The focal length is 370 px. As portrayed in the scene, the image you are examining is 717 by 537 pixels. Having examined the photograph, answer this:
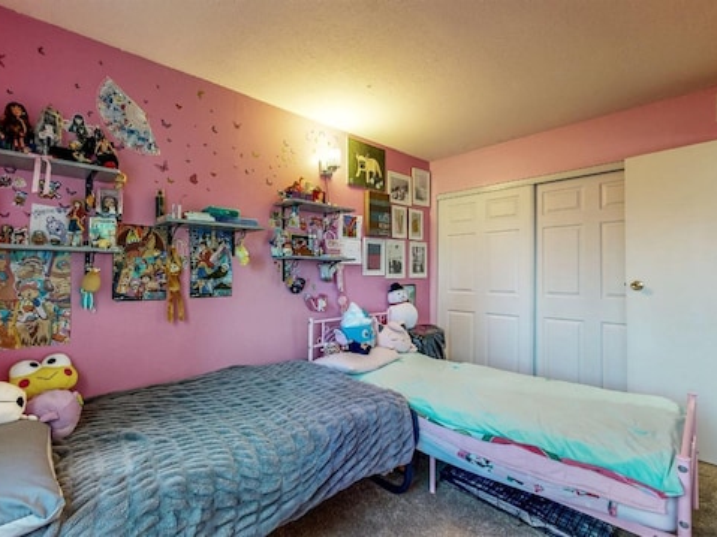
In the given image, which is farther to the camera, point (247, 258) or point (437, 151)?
point (437, 151)

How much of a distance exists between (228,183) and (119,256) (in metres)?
0.77

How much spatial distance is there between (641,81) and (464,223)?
155 centimetres

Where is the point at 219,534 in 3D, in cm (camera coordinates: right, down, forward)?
(-45, 85, 113)

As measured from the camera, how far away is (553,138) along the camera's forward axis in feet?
10.3

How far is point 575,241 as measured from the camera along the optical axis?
3100 millimetres

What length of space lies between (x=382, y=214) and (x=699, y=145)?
2.02m

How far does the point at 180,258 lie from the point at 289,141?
3.75 ft

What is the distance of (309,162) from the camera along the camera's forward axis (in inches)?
106

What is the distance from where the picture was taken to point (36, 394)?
137 cm

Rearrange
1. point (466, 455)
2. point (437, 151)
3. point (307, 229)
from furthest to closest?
1. point (437, 151)
2. point (307, 229)
3. point (466, 455)

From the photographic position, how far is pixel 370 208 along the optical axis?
10.3 feet

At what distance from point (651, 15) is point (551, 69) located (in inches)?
18.1

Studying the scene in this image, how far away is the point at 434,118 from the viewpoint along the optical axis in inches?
109

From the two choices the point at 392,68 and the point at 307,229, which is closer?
the point at 392,68

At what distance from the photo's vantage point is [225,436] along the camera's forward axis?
4.39 ft

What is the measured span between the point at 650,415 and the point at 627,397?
0.86ft

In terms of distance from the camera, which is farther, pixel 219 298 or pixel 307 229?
pixel 307 229

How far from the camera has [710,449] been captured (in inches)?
98.8

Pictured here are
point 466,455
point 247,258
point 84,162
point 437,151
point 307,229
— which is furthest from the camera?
point 437,151

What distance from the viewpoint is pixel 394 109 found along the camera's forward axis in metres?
2.59

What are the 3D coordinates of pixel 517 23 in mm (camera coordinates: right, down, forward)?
(703, -1118, 1780)

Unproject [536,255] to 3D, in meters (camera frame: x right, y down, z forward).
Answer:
(1.44, -0.11, 3.27)
